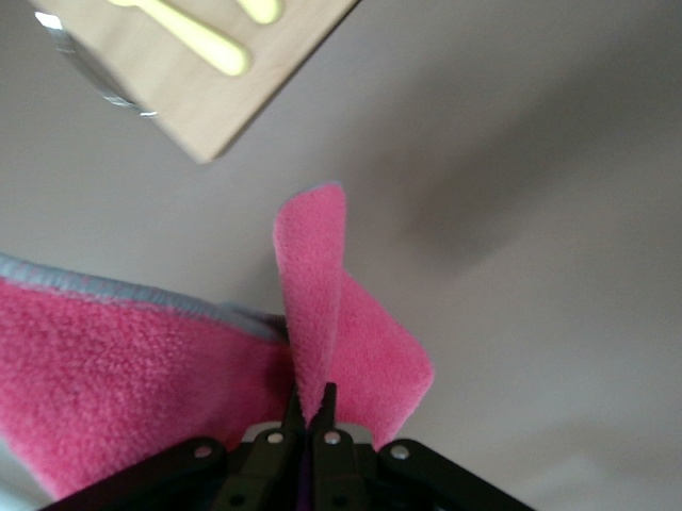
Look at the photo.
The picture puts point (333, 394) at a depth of 149 millimetres.
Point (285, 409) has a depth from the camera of 149 millimetres.
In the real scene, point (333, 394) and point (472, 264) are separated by 280 millimetres, point to point.
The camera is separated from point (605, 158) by 340 millimetres.
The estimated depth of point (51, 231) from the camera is 436 millimetres.
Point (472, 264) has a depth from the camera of 394 millimetres.
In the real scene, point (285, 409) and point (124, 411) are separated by 53 millimetres, point to point.
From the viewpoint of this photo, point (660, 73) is 310 millimetres away.
